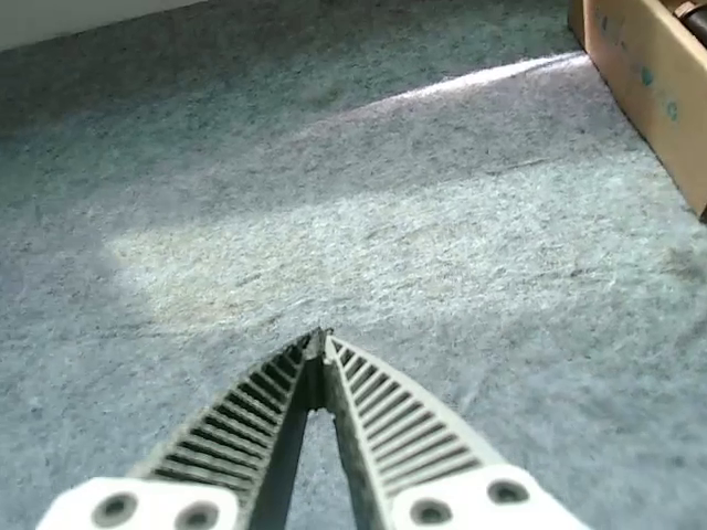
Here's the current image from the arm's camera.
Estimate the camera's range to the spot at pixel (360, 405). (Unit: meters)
About 0.102 m

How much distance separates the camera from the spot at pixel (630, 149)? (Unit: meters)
About 0.227 m

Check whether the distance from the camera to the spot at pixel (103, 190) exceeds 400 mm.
No

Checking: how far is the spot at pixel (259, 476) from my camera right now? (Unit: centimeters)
About 8.3 cm

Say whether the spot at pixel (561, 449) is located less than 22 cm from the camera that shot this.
Yes

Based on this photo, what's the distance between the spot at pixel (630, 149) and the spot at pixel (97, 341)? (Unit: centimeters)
About 26.0 cm

